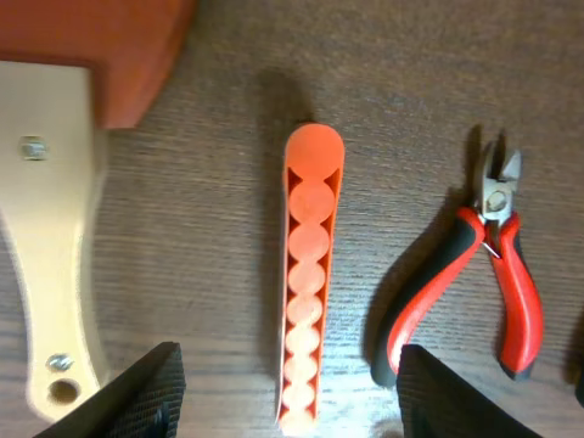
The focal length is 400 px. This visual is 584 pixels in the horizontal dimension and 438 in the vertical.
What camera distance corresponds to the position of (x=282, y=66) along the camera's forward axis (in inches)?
5.43

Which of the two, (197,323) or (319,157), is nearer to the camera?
(319,157)

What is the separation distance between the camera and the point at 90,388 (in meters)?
0.146

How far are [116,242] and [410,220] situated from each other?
116mm

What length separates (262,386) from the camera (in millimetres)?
175

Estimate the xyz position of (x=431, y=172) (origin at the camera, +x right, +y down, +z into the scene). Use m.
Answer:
(0.056, -0.019, 0.159)

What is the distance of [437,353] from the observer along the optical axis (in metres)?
0.184

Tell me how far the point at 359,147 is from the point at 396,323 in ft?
0.238

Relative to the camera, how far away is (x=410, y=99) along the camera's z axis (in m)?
0.149

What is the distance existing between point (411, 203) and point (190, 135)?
9.0 centimetres

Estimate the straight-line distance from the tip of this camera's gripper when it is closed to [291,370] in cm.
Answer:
5.8

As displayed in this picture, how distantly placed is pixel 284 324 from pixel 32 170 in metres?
0.097

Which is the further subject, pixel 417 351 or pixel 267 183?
pixel 267 183

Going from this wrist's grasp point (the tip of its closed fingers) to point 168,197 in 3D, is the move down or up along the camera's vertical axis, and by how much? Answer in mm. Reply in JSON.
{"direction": "up", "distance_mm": 42}

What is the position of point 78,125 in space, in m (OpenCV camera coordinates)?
(-0.065, -0.028, 0.118)

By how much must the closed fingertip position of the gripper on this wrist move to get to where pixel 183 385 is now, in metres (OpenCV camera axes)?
(-0.025, 0.007, 0.002)

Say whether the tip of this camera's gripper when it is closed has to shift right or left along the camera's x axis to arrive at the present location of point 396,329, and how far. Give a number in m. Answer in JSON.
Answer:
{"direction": "right", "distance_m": 0.044}

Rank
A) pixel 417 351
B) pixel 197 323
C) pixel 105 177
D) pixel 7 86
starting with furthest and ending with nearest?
pixel 197 323 → pixel 105 177 → pixel 7 86 → pixel 417 351

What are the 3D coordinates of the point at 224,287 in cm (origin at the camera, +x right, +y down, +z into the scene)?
(-2.7, 2.8, 15.8)

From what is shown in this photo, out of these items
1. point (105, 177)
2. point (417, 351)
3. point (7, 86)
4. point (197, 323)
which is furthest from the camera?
point (197, 323)

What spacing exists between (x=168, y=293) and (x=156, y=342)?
0.023 metres

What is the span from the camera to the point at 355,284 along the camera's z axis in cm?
16.6

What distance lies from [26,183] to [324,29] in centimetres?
11.1

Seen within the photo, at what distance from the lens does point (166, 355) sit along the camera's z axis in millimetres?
84

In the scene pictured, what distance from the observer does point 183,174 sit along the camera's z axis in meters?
0.143

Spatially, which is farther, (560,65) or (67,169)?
(560,65)

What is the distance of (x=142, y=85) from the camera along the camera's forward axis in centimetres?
12.1
